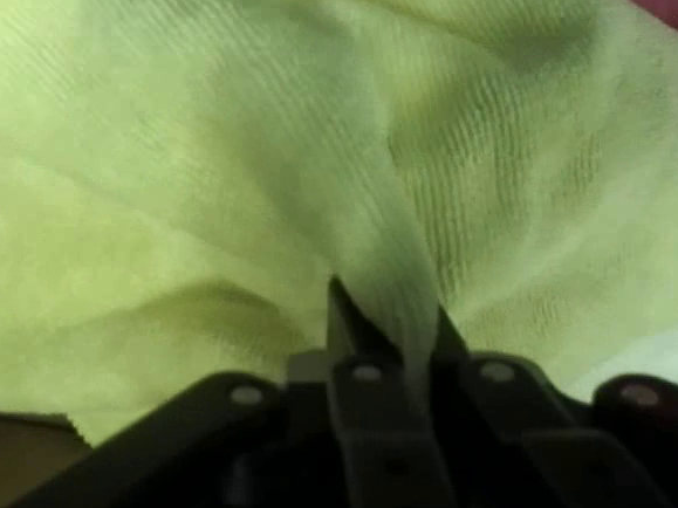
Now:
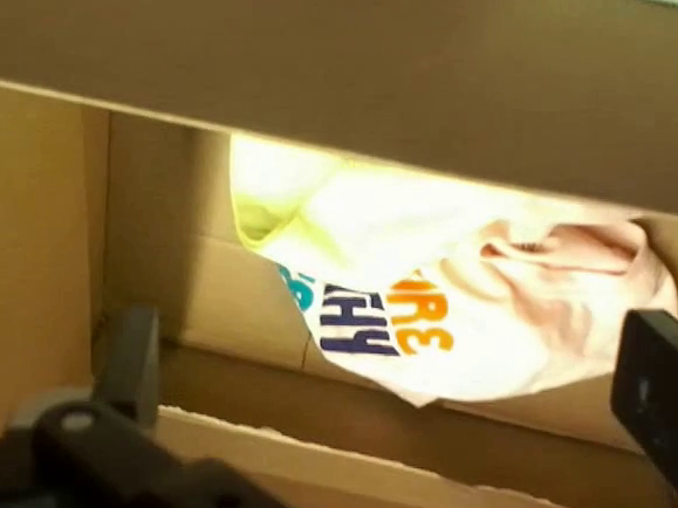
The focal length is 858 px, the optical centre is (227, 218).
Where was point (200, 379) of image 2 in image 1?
out of view
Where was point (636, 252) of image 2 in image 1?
out of view
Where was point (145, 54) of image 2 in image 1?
out of view
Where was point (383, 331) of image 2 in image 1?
out of view
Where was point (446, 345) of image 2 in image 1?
out of view
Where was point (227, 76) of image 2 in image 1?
out of view
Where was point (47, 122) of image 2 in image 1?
out of view
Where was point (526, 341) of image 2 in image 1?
out of view
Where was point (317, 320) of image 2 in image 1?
out of view
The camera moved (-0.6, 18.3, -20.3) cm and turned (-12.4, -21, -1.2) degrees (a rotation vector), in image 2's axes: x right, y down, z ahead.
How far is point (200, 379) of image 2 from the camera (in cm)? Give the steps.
Same point in image 1: out of view, so can't triangulate
Estimated depth ~ 68.7 cm
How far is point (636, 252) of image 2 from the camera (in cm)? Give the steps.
Same point in image 1: out of view, so can't triangulate
Estimated depth ~ 55.6 cm
